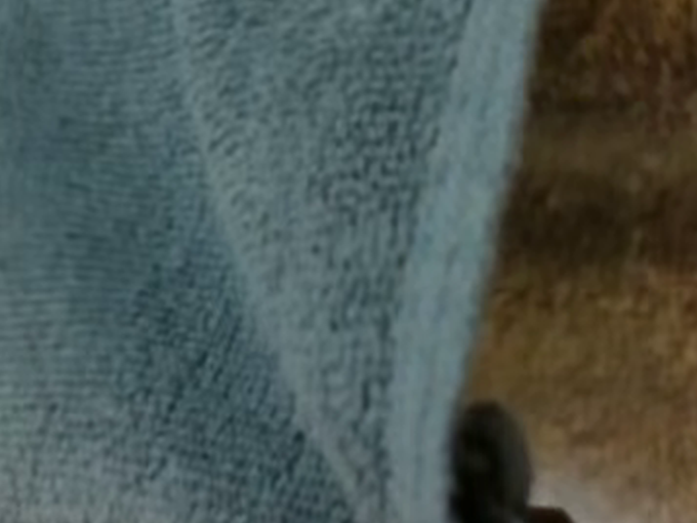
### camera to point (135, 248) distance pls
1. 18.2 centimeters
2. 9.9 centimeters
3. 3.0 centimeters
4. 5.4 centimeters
1.

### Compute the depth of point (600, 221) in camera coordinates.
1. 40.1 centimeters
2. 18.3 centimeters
2.

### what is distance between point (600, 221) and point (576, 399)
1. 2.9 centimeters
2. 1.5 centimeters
1.

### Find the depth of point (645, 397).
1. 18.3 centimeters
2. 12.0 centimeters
1.

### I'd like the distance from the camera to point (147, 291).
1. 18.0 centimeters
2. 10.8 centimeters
1.

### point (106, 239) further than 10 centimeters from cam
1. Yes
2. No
1.

